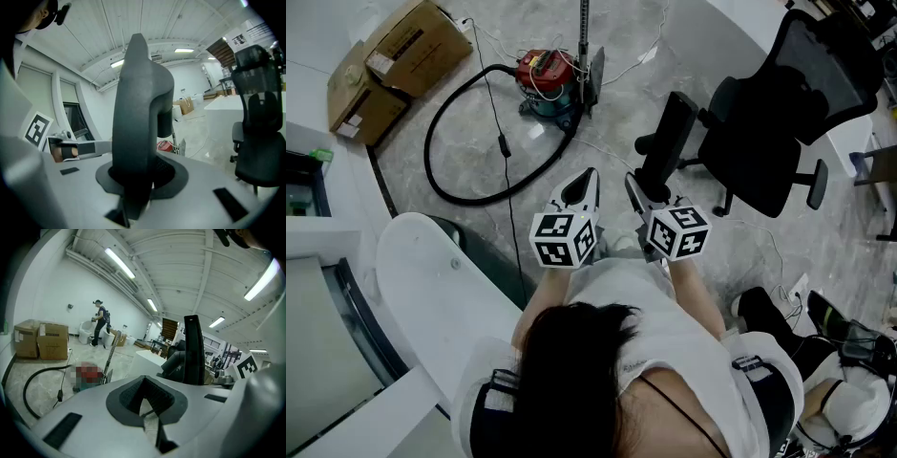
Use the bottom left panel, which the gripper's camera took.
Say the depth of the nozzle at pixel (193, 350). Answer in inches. I'd estimate 5.8in.
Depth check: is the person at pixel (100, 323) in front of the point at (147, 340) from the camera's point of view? yes
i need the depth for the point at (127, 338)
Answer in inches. Approximately 141.5in.
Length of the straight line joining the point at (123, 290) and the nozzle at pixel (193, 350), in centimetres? Just about 352.0cm.
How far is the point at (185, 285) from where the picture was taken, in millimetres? I'd estimate 1525mm.
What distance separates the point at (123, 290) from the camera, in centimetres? It's 251.6cm away.
